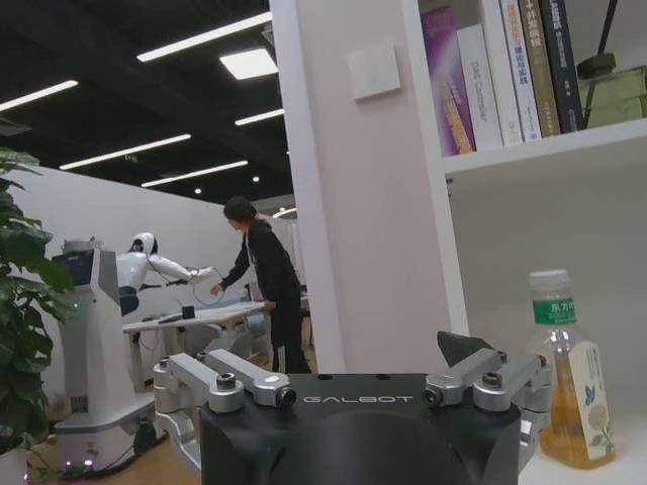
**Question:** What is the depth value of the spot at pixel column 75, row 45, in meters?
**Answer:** 3.808 m

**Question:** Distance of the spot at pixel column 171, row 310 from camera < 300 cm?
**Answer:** No

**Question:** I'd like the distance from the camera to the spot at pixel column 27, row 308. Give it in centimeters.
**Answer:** 173.9 cm

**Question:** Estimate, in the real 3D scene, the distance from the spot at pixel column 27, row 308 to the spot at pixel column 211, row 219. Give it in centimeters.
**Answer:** 363.9 cm

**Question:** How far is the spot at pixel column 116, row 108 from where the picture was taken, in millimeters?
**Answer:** 5673 mm

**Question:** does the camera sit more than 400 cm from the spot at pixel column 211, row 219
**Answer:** Yes

